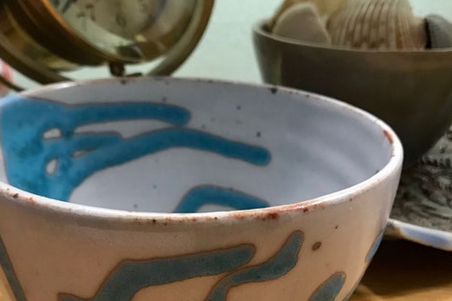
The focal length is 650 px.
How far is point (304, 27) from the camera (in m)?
0.428
